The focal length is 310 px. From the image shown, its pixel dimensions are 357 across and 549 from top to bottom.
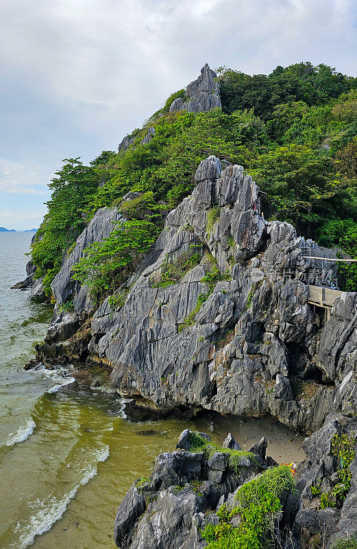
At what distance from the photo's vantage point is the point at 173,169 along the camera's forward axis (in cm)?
2700

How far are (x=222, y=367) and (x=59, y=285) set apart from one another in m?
20.8

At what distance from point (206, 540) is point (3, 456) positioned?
40.6 ft

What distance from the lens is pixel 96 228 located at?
29562 millimetres

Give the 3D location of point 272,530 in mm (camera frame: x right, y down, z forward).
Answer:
(2301, 6256, 7684)

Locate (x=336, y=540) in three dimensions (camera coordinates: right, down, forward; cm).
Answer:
(399, 669, 789)

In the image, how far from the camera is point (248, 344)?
16641mm

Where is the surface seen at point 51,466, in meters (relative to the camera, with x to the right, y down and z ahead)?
(-6.06, 9.14, 14.91)

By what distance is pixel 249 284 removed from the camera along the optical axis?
57.7 feet

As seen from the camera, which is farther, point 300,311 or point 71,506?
point 300,311

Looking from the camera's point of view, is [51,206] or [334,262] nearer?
[334,262]

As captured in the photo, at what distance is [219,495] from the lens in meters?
9.90

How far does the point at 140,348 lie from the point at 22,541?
10.6m

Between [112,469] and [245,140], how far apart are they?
34241 millimetres

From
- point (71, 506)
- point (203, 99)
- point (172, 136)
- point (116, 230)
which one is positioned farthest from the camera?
point (203, 99)

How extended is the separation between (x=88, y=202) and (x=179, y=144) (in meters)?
13.2

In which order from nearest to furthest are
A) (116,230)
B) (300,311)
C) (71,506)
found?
(71,506) → (300,311) → (116,230)

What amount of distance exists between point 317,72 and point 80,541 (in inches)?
2748

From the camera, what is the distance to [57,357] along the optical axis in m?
26.3

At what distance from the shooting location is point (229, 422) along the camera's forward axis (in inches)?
693

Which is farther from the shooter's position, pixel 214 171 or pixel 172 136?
pixel 172 136

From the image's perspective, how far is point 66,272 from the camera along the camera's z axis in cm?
3128

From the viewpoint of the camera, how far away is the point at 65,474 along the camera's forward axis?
1448 centimetres
